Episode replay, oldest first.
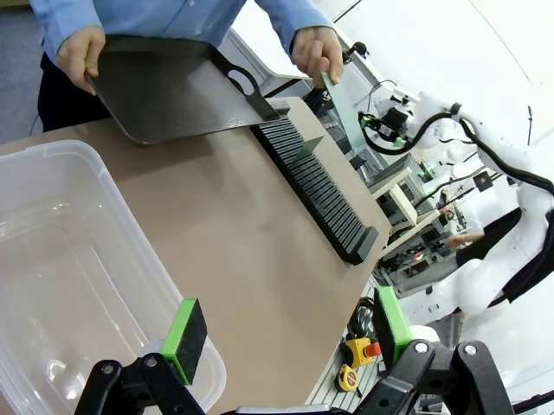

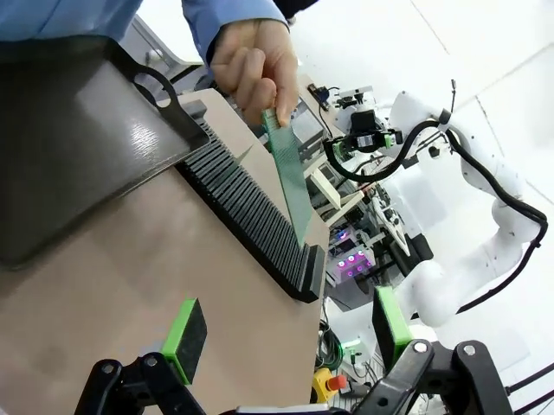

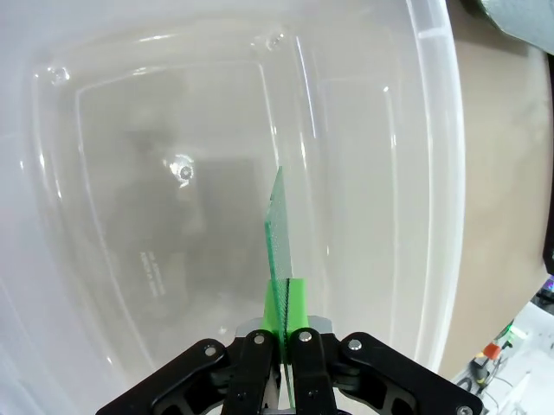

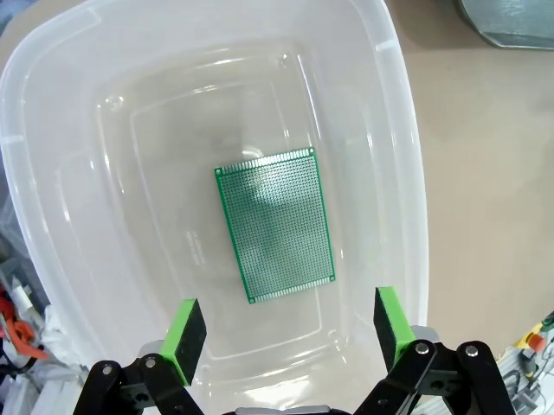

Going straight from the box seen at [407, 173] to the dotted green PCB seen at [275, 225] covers 12.2cm.
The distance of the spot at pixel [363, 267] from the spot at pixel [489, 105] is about 22.5cm.
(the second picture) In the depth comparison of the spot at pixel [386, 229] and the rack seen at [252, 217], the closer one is the rack seen at [252, 217].
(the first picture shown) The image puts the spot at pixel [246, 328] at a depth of 47.4cm.
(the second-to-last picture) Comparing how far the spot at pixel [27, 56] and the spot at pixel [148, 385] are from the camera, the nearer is the spot at pixel [148, 385].
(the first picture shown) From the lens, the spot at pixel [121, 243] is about 33.4cm away.
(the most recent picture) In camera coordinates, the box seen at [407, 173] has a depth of 16.1cm.
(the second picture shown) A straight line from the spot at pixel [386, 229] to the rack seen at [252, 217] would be 238.4cm long.
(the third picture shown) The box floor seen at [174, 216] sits 17.9cm from the camera.
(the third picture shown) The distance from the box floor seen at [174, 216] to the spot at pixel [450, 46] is 17.0cm.
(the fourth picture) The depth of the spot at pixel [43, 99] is 13.6cm.
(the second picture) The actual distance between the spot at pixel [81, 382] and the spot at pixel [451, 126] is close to 84.6cm.
